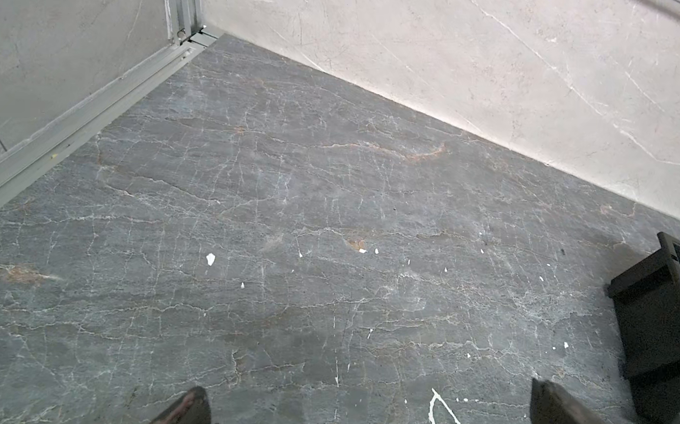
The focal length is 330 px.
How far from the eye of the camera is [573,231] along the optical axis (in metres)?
0.403

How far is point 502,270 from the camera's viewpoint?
33.5 centimetres

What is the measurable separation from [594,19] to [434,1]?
0.204 m

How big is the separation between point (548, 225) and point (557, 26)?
0.799ft

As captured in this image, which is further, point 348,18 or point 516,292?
point 348,18

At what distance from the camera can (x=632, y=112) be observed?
1.451 feet

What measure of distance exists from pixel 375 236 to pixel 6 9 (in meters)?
0.371

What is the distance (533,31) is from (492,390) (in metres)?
0.419

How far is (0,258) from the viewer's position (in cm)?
24.9

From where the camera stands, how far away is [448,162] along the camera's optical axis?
434 millimetres

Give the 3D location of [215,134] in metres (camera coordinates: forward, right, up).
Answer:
(0.369, -0.129, 0.077)

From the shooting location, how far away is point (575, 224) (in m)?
0.414

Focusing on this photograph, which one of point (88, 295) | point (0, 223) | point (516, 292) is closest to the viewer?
point (88, 295)

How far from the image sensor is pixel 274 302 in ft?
0.871

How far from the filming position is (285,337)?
250 mm

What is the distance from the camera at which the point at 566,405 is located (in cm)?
7.6

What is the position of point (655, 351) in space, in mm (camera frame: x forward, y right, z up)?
(265, 287, -119)

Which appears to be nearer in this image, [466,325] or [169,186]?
[466,325]

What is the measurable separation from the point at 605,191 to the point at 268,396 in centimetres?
55.9

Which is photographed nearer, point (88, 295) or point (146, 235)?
point (88, 295)

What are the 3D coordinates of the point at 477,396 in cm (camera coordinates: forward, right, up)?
(24.8, 11.0, -13.8)

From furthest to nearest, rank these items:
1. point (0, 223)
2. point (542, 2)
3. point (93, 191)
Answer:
point (542, 2)
point (93, 191)
point (0, 223)

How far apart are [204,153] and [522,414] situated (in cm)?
36.3
